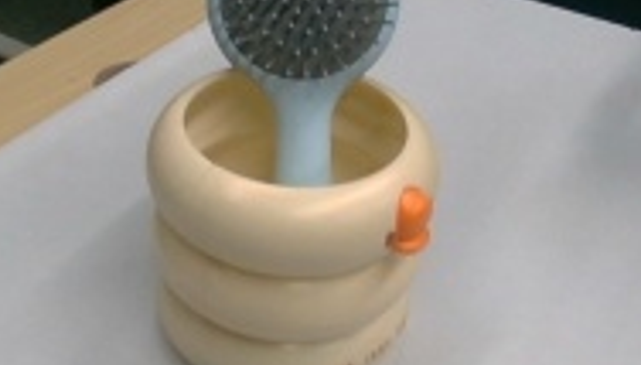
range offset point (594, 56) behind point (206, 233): 299 millimeters
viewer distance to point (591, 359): 320 millimeters
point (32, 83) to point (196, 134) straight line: 256 millimeters
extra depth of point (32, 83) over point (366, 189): 249 millimeters
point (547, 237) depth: 380 millimeters
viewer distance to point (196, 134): 280 millimeters
